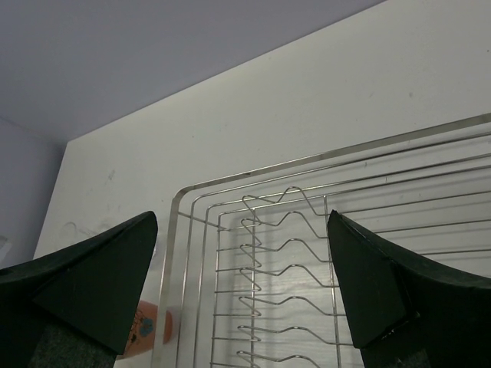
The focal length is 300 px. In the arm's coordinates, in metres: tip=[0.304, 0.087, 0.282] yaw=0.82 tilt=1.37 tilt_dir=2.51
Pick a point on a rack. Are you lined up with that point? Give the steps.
Rack: at (253, 283)
Where the gripper would land if lowered vertically: (364, 285)
Offset right in the image ~ -0.149 m
Offset up in the image ~ 0.012 m
Image right, in the arm's axes = (cos(yaw), sin(yaw)) = (cos(0.82), sin(0.82)) = (0.682, 0.731)
Image up, in the arm's axes = (-sin(yaw), cos(yaw)) = (-0.731, 0.682)
Move = offset right * image right + offset up * image up = -0.149 * (0.682, 0.731) + 0.012 * (-0.731, 0.682) = (-0.110, -0.101) m
Target = tip + move = (0.304, 0.087) + (-0.110, -0.101) = (0.194, -0.014) m
Distance to move = sqrt((-0.110)**2 + (-0.101)**2) = 0.149 m
Lined up (within 0.02 m)? 0.149 >= 0.02, so no
